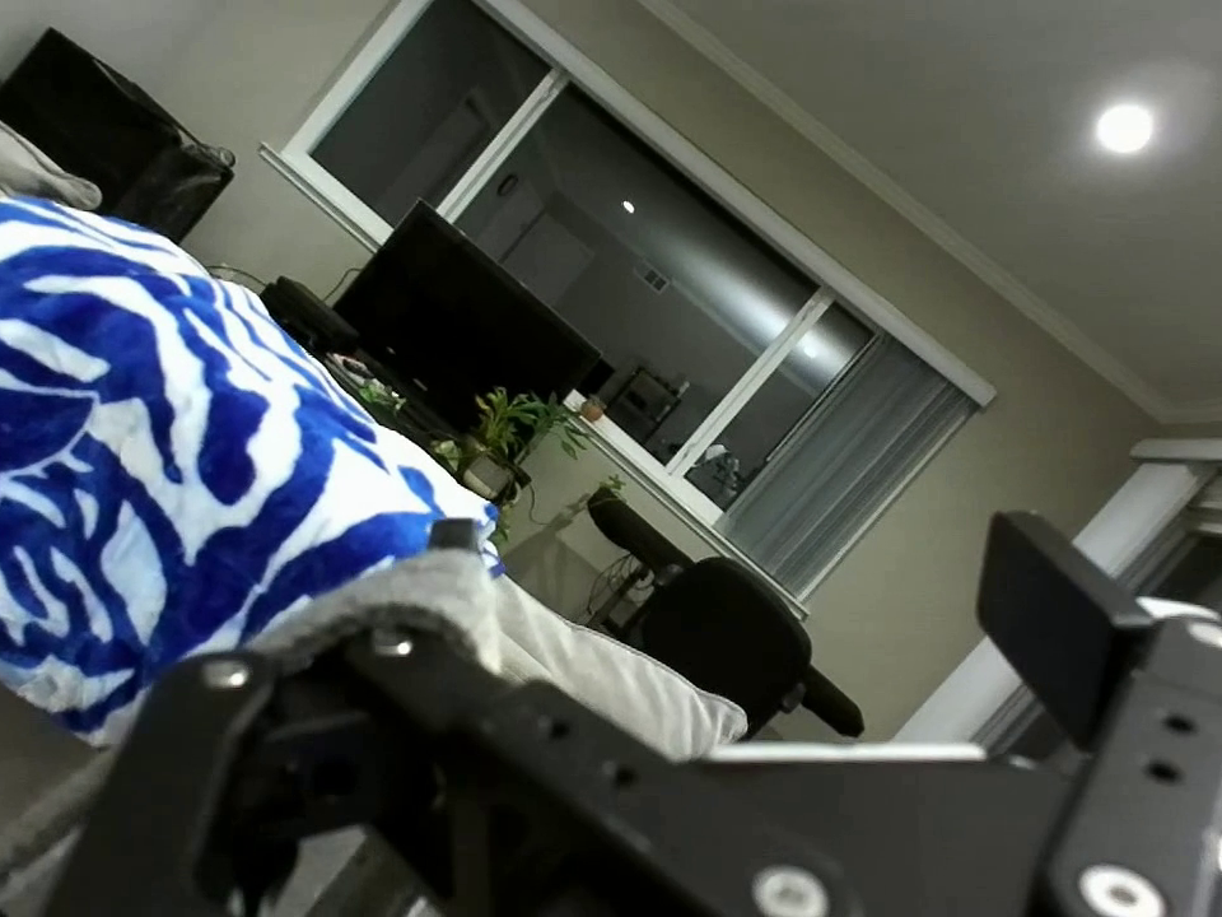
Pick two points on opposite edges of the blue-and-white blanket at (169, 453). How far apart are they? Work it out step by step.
Real size ≈ 45.2 cm
Edges: (2, 682), (269, 317)
Size in pixels = sqrt((269 - 2)^2 + (682 - 317)^2) = 452 px
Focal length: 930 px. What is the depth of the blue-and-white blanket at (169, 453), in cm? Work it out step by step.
Depth = focal length * real size / size in pixels = 930 * 45.2 / 452 = 93.0 cm
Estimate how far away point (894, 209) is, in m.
3.970
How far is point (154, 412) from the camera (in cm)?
88.0
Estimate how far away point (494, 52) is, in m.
4.150
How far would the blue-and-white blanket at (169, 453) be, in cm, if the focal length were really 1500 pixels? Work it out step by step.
Depth = focal length * real size / size in pixels = 1500 * 45.2 / 452 = 150.0 cm
